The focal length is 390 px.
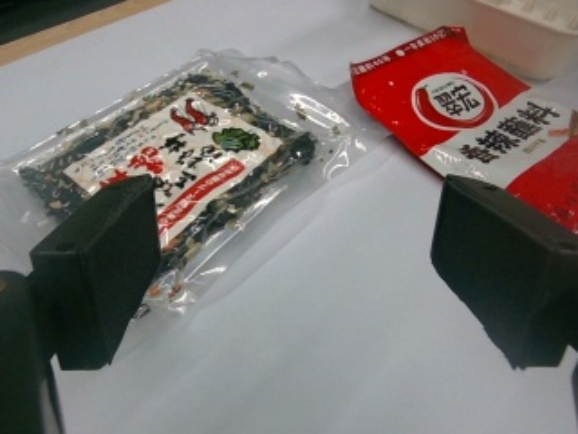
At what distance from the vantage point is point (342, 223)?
26.4 cm

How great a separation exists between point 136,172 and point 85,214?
0.189m

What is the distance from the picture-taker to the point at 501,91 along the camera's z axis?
352mm

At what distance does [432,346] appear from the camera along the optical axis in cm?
21.7

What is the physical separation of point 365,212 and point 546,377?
135 mm

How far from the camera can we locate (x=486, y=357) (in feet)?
0.707

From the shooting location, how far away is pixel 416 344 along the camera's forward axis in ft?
0.713

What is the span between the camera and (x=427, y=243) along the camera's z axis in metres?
0.258

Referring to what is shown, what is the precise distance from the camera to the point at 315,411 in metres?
0.193

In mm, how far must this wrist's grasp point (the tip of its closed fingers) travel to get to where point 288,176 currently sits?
159

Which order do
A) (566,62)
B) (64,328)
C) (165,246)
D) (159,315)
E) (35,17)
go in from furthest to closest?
1. (35,17)
2. (566,62)
3. (165,246)
4. (159,315)
5. (64,328)

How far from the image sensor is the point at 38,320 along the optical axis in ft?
0.204

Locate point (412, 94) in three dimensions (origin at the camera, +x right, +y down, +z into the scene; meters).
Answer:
(0.103, -0.101, 0.330)

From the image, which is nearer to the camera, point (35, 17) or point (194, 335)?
point (194, 335)

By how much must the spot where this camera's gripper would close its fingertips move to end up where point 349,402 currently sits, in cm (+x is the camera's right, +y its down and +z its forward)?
(3.0, 9.7, 8.9)

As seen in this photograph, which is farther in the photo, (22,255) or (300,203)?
(300,203)

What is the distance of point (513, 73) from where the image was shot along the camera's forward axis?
14.64 inches

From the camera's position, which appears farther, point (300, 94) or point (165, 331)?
point (300, 94)

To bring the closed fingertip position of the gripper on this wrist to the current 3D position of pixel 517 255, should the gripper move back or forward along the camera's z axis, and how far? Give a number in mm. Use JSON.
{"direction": "back", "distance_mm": 27}

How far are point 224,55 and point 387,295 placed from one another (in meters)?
0.275

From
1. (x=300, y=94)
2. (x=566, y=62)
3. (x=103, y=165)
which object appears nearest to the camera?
(x=103, y=165)

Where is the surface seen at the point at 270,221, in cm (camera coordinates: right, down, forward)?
(-1.3, 0.3, 25.7)

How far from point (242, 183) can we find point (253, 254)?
0.047 metres

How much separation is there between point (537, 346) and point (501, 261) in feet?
0.058

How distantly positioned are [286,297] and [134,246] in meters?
0.150

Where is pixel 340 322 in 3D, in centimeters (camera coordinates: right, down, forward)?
(2.9, 5.9, 22.2)

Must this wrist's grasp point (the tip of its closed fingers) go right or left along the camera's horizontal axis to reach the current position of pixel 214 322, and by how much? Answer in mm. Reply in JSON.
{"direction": "left", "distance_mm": 42}
